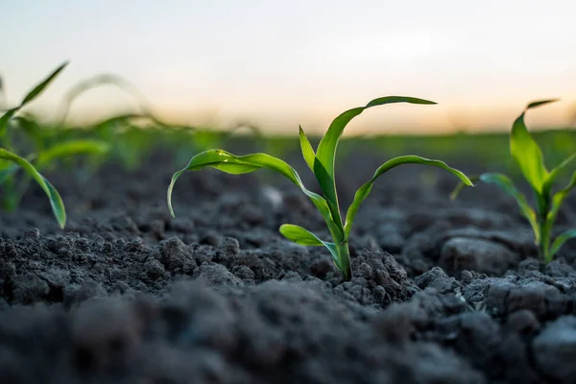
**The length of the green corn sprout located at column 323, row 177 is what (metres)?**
At its longest, the green corn sprout located at column 323, row 177 measures roughly 0.193 m.

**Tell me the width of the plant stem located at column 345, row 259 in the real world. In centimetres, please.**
The estimated width of the plant stem located at column 345, row 259 is 0.6 cm.

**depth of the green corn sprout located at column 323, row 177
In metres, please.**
Looking through the camera, the green corn sprout located at column 323, row 177 is about 0.548 m away.

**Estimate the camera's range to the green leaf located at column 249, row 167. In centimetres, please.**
The camera sees the green leaf located at column 249, row 167 at a depth of 55.8 cm.

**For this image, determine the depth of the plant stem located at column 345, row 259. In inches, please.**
Relative to the camera, the plant stem located at column 345, row 259 sits at a depth of 21.5 in.

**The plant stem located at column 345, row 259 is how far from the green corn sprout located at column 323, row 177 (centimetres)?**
The real-world distance between the green corn sprout located at column 323, row 177 and the plant stem located at column 345, row 259 is approximately 5.6 cm.

